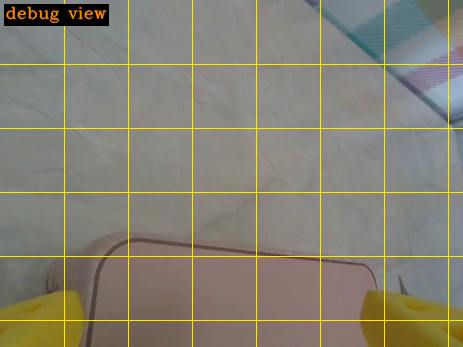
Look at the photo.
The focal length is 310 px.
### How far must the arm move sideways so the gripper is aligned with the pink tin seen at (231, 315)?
Right by 5 mm

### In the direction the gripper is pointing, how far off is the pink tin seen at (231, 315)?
24 mm

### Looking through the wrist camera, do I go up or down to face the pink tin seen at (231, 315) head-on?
Down

